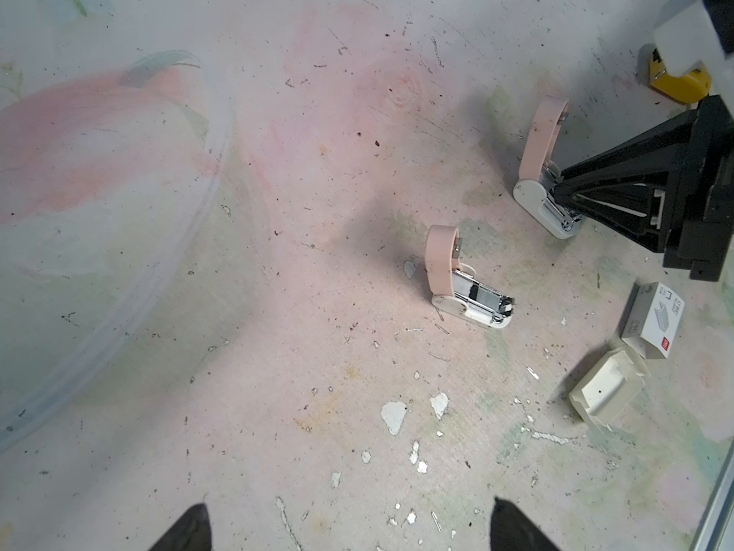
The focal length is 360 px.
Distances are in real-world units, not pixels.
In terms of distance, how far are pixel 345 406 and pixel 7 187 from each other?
0.241m

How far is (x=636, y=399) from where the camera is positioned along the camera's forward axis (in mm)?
304

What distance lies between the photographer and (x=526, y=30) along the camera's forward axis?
38.0 cm

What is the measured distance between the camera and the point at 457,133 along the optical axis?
0.322 metres

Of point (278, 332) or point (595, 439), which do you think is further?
point (595, 439)

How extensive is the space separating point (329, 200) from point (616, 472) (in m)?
0.301

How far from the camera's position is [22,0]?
0.794 ft

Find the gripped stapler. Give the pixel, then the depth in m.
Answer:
(537, 148), 0.279 m

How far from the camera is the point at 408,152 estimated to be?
0.302 meters

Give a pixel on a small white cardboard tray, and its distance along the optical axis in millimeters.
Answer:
(607,391), 290 millimeters

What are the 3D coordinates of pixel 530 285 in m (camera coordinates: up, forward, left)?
(-0.010, 0.306, -0.135)

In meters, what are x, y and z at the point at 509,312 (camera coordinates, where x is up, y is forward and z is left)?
(-0.026, 0.263, -0.101)

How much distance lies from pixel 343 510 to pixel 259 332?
119 mm

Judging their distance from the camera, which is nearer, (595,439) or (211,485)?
(211,485)

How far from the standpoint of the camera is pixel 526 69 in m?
0.367

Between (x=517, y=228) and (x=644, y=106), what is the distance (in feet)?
0.711

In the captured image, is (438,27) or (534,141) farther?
(438,27)

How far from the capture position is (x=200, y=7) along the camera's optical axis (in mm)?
279

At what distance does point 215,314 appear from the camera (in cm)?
22.6
